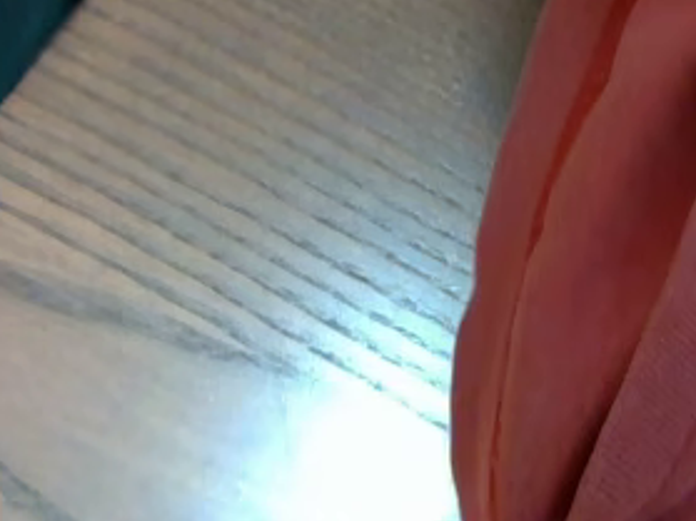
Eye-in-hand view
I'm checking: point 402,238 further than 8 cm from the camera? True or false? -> True
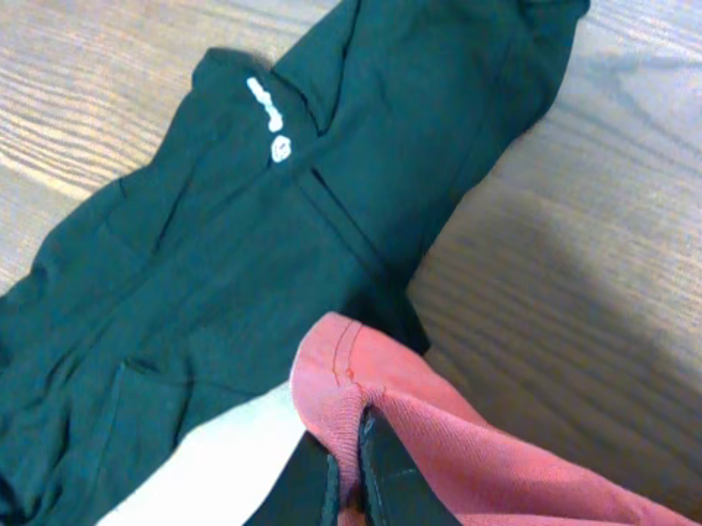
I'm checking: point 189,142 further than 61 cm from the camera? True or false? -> False
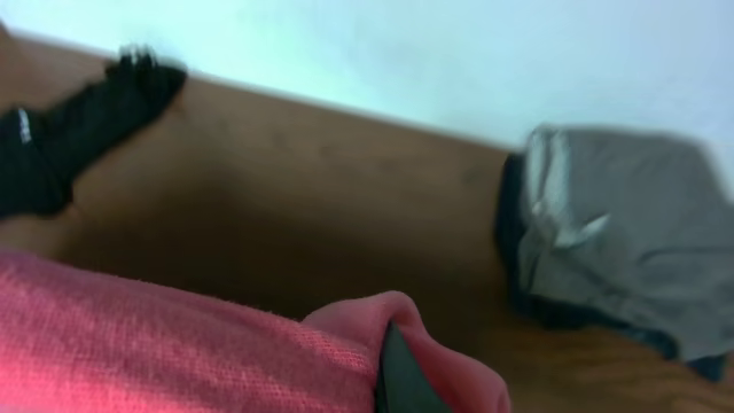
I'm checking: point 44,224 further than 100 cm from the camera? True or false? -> False
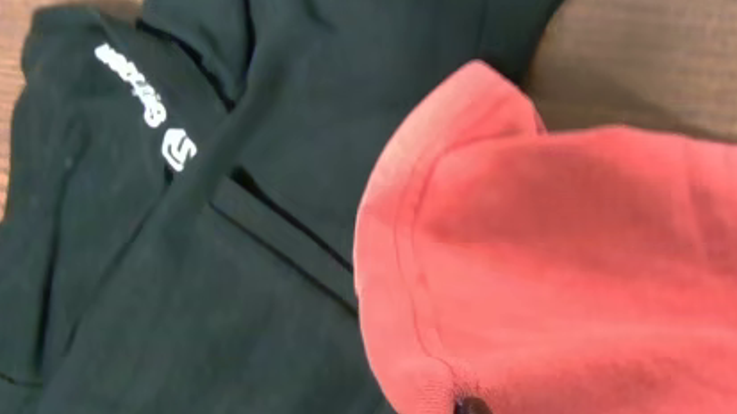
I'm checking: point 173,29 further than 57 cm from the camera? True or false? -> False
